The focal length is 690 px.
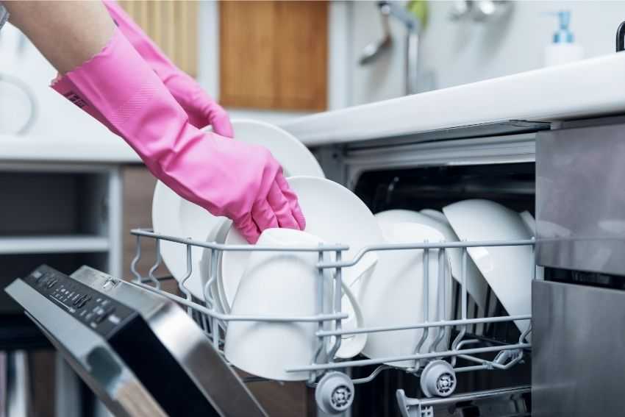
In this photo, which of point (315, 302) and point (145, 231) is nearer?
point (315, 302)

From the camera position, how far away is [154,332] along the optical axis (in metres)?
0.48

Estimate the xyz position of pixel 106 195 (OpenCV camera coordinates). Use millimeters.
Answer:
(-435, -26, 1464)

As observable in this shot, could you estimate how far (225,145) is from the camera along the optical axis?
0.72 metres

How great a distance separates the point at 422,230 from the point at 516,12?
1.02 meters

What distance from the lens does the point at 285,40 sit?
85.8 inches

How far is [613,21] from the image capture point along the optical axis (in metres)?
1.30

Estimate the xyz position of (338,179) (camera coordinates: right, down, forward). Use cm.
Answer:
(4, -5, 118)

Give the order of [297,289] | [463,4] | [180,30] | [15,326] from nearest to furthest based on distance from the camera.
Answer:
[297,289]
[15,326]
[463,4]
[180,30]

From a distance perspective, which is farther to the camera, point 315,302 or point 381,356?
point 381,356

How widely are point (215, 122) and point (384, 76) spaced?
1.16 m

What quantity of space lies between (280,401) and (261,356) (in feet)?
2.16

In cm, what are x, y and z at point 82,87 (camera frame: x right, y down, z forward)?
(-23, -12, 68)

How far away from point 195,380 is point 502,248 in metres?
0.37

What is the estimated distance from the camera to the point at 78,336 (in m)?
0.52

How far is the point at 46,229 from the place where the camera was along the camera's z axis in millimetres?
1897

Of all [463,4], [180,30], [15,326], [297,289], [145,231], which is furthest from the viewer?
[180,30]

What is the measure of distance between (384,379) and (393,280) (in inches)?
19.4

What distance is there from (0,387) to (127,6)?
42.3 inches

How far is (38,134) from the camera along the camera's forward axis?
1.89m

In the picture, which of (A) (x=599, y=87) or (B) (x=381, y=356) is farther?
(B) (x=381, y=356)

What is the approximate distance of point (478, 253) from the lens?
2.28ft

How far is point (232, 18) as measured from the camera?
211cm
